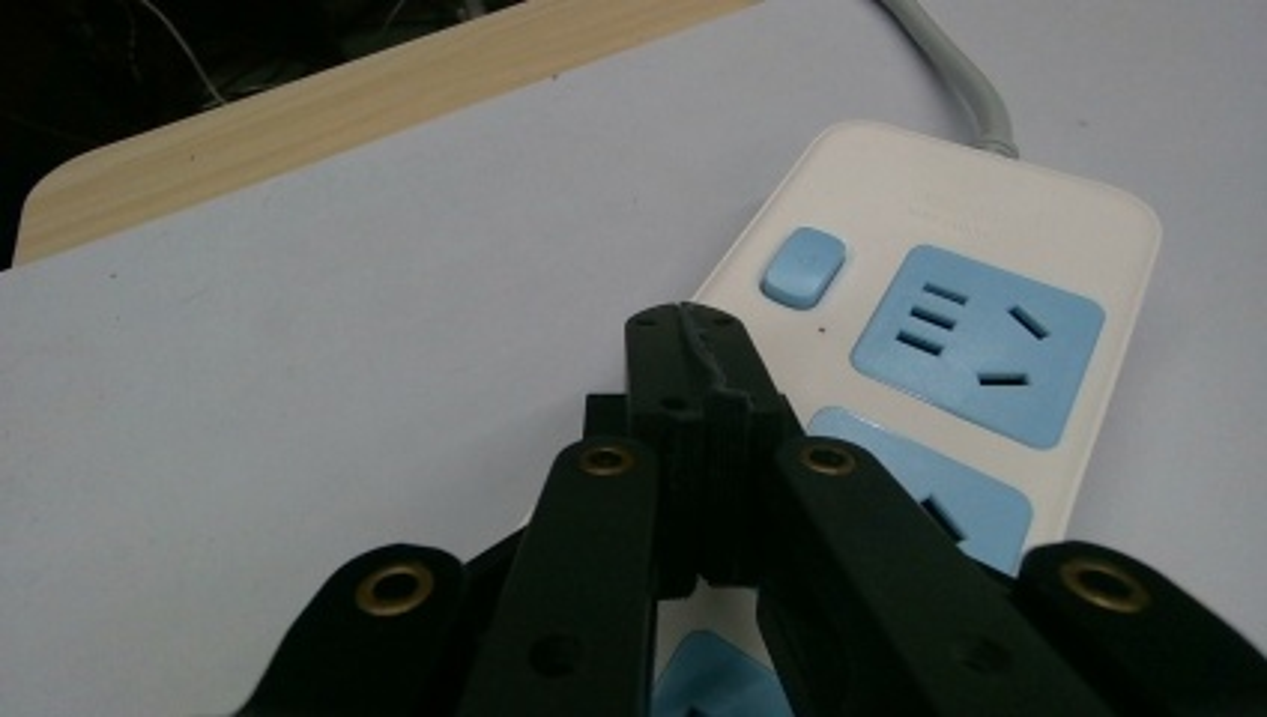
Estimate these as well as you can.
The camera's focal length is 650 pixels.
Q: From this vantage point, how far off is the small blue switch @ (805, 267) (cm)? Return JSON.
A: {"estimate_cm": 12.3}
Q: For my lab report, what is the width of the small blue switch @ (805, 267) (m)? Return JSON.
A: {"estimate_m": 0.011}
